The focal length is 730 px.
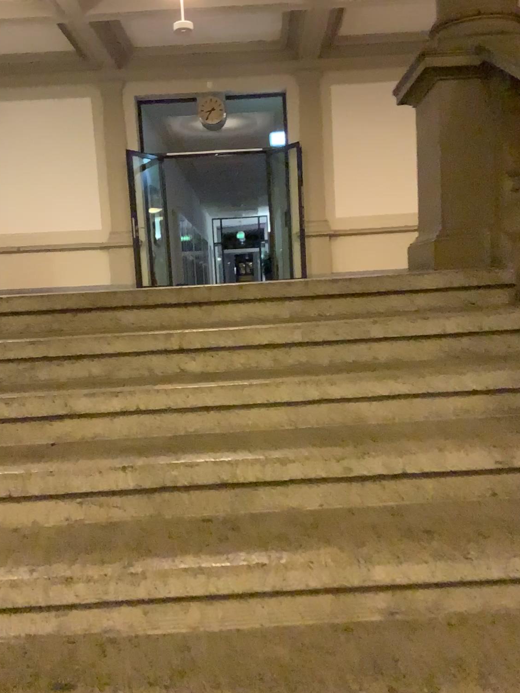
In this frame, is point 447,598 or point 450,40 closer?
point 447,598

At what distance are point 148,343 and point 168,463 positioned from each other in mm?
705

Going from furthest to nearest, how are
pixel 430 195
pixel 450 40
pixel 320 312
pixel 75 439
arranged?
pixel 430 195 > pixel 450 40 > pixel 320 312 > pixel 75 439

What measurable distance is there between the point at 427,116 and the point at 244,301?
47.9 inches

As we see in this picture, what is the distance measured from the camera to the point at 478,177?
3169mm

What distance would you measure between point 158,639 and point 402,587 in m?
0.55

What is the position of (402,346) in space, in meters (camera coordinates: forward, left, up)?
(2.52, -0.49, 0.00)

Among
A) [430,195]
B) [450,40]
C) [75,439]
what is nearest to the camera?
[75,439]

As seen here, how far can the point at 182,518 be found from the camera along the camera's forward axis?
1.86m

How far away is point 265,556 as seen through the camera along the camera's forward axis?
163cm

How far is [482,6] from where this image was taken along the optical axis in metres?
3.20

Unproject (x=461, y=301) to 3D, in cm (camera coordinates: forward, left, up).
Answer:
(277, -76, 17)

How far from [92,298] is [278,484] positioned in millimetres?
1370

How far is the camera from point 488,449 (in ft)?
6.44

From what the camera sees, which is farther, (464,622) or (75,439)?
(75,439)

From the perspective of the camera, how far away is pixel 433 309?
274 cm

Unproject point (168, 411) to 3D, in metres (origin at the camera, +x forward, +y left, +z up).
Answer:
(2.23, 0.28, -0.20)

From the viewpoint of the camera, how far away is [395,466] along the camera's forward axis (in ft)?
6.26

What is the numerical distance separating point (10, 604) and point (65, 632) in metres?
0.14

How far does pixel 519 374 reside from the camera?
2311 mm

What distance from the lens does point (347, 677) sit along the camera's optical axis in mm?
1389

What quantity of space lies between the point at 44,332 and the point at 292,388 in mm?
1003
